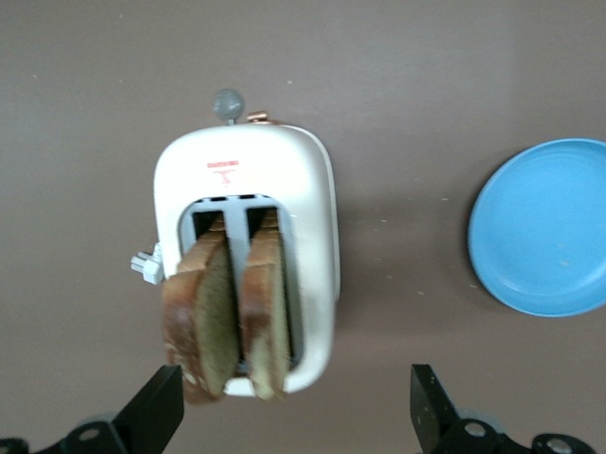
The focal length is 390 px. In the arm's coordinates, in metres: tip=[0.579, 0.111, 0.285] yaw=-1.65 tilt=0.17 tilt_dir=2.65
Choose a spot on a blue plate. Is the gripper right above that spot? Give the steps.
Blue plate: pixel (552, 235)
Spot straight below the gripper: (320, 265)
Error right in the image ≈ 0.250 m
Error up in the image ≈ -0.017 m (measured parallel to the ground, though from here the point appears above the landing spot)
Image right, in the arm's axes = (cos(yaw), sin(yaw)) = (cos(-1.65), sin(-1.65)) = (-0.079, -0.997)
Image up, in the arm's axes = (-sin(yaw), cos(yaw)) = (0.997, -0.079)
Move = error right × image right + error up × image up = 0.250 × (-0.079, -0.997) + (-0.017) × (0.997, -0.079) = (-0.037, -0.248) m
Target = tip + move = (0.579, 0.111) + (-0.037, -0.248) = (0.542, -0.137) m
Length of the move = √((-0.037)² + (-0.248)²) = 0.251 m
Lined up (within 0.02 m)? 0.251 ≥ 0.02, so no
